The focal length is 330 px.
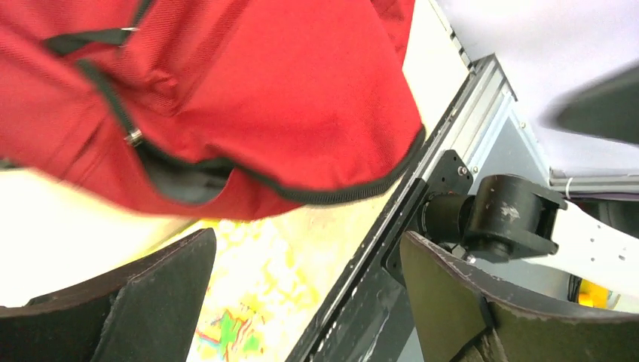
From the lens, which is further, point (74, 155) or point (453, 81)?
point (453, 81)

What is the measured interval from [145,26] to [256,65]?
0.087m

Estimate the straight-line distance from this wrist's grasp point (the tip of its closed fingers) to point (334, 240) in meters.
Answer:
0.226

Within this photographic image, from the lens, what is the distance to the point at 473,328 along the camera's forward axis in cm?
7.8

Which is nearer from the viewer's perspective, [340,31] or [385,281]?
[340,31]

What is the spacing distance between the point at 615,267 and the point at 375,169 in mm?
267

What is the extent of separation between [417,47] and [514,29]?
0.556ft

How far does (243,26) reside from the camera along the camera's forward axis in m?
0.260

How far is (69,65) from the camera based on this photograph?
0.191 metres

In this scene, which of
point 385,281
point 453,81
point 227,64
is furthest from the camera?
point 453,81

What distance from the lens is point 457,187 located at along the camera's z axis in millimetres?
471

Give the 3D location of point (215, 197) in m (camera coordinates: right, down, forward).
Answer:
(-0.070, 0.010, 0.208)

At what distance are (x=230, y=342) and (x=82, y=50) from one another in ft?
0.786

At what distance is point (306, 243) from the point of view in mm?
348

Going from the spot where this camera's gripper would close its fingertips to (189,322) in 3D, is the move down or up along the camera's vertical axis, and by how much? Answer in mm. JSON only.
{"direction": "down", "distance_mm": 27}

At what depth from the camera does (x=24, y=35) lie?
0.598 ft

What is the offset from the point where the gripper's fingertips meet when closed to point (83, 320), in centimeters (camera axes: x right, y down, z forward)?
(-4.2, 0.4, -8.2)

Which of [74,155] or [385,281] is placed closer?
[74,155]

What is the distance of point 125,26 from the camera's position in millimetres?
202

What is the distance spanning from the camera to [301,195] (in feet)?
0.696

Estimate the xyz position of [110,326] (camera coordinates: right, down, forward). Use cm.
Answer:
(-4.9, 3.3, 7.4)

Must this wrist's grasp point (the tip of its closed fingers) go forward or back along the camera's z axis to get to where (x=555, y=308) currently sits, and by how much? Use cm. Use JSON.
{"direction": "back", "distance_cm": 8.4}

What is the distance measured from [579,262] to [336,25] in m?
0.321

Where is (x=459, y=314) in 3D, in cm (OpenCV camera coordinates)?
(3.6, 3.5, 8.6)

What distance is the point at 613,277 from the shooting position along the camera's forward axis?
30.9 cm

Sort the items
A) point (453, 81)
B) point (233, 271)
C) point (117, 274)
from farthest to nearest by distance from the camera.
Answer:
point (453, 81), point (233, 271), point (117, 274)

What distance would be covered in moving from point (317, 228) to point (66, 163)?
0.227m
